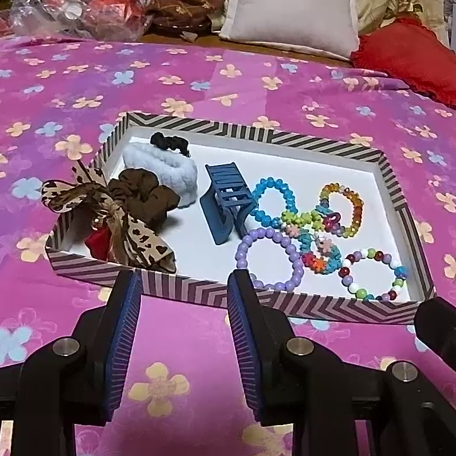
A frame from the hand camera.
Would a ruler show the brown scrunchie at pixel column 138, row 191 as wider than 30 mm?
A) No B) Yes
B
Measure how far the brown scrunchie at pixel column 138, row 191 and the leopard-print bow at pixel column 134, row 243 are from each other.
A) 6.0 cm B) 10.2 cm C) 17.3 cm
A
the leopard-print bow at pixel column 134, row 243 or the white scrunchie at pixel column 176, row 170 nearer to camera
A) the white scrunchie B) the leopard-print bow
B
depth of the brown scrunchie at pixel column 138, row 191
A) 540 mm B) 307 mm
B
